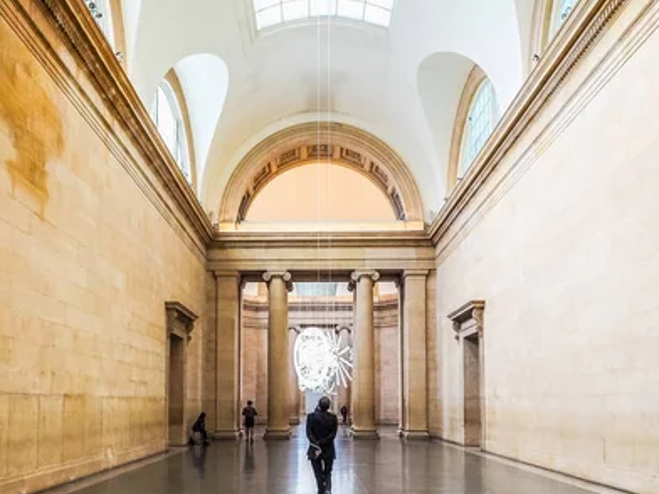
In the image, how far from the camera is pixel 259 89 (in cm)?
2081

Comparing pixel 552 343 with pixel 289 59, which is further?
pixel 289 59

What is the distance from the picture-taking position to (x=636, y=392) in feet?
28.3

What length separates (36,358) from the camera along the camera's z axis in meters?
8.41

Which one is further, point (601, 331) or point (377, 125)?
point (377, 125)

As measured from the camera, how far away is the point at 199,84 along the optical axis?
18882 millimetres

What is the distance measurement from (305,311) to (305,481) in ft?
80.4

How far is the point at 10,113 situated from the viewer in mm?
7993

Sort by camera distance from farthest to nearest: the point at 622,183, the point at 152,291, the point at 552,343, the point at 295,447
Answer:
the point at 295,447 → the point at 152,291 → the point at 552,343 → the point at 622,183

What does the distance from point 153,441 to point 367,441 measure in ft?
25.3

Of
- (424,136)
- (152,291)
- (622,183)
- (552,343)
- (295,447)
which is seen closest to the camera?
(622,183)

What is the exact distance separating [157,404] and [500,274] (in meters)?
7.46

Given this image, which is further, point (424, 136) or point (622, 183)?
point (424, 136)

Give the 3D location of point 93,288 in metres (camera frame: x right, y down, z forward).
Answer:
(-3.53, 0.61, 10.74)

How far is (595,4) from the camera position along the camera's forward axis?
965 cm

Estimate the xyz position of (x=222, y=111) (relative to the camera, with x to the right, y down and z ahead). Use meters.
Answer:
(-2.84, -3.57, 19.41)

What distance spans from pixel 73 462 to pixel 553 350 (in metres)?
7.34

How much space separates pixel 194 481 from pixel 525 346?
6.46m

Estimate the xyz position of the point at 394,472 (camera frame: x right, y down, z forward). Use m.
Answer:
(0.99, 3.47, 11.09)

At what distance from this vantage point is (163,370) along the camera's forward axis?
15.4 metres

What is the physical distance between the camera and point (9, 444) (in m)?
7.54

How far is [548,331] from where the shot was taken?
11817 millimetres

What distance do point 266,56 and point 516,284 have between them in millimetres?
9743
